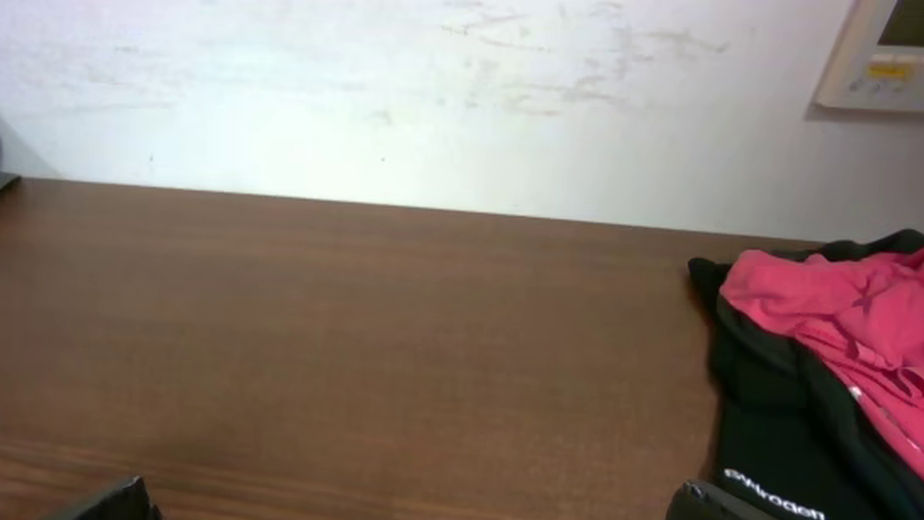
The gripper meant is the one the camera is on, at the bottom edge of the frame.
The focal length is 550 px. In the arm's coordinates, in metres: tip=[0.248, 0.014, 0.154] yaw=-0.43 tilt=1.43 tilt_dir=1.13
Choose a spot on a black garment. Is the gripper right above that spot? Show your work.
Black garment: at (794, 469)
Where the gripper would land: below the image
Gap right in the image ≈ 0.228 m
Gap up in the image ≈ 0.154 m
Image right, in the arm's axes = (cos(yaw), sin(yaw)) = (cos(-0.43), sin(-0.43)) = (0.909, -0.417)
Image up, in the arm's axes = (-sin(yaw), cos(yaw)) = (0.417, 0.909)
Move = gap right · image right + gap up · image up = 0.228 · (0.909, -0.417) + 0.154 · (0.417, 0.909) = (0.271, 0.045) m
Target = tip + move = (0.248, 0.014) + (0.271, 0.045) = (0.519, 0.059) m
Distance to move = √(0.271² + 0.045²) = 0.275 m
Lined up (within 0.02 m)? 0.275 ≥ 0.02, so no
